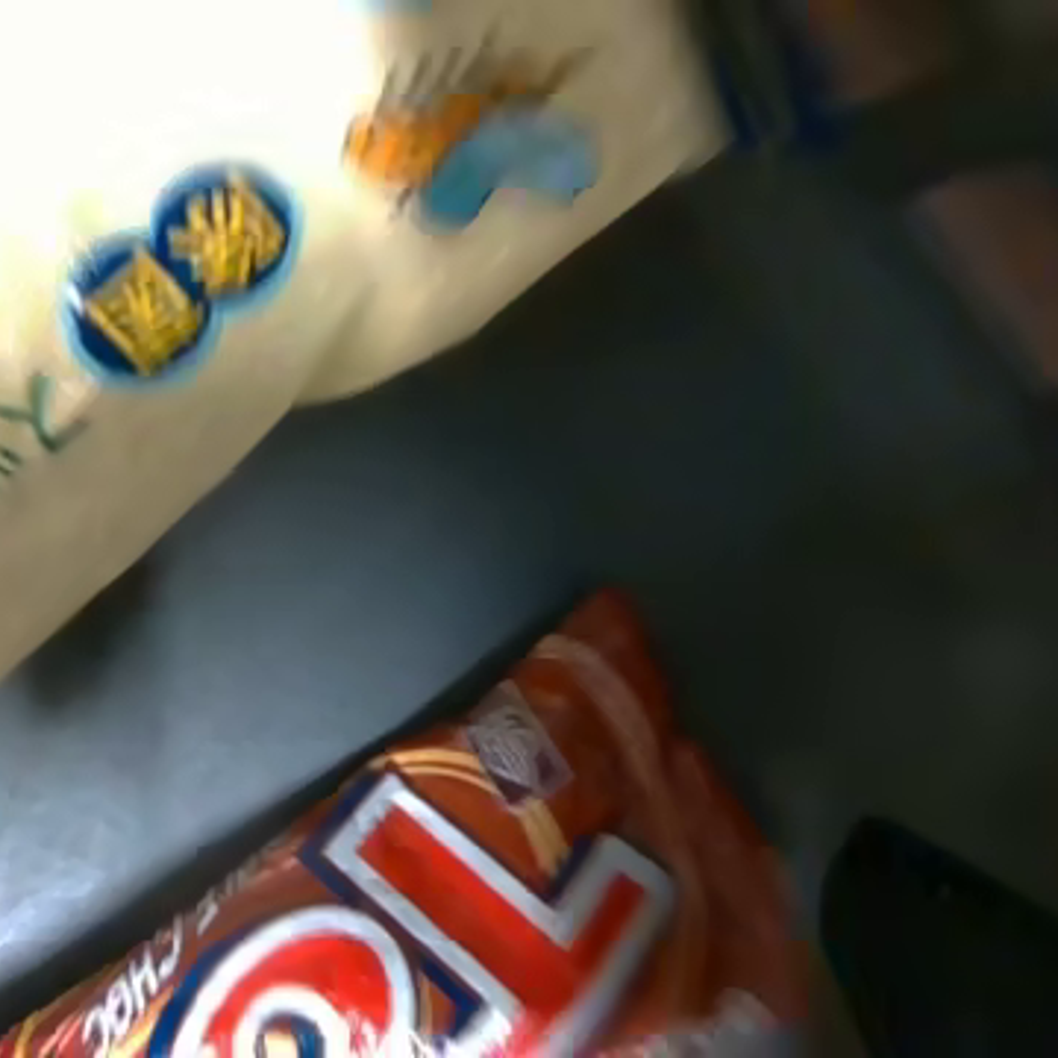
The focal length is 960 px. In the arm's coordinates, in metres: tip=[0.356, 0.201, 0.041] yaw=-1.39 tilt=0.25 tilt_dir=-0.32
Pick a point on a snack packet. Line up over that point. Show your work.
Snack packet: pixel (518, 900)
Spot straight below the gripper: (367, 786)
Error right in the picture ≈ 0.017 m
Error up in the picture ≈ -0.011 m
Picture right, in the arm's axes = (cos(yaw), sin(yaw)) = (cos(-1.39), sin(-1.39)) = (0.180, -0.984)
Picture up, in the arm's axes = (-sin(yaw), cos(yaw)) = (0.984, 0.180)
Move = error right * picture right + error up * picture up = 0.017 * (0.180, -0.984) + (-0.011) * (0.984, 0.180) = (-0.008, -0.019) m
Target = tip + move = (0.356, 0.201) + (-0.008, -0.019) = (0.348, 0.182) m
Distance to move = sqrt((-0.008)^2 + (-0.019)^2) = 0.021 m
Lined up already (within 0.02 m)? 0.021 >= 0.02, so no
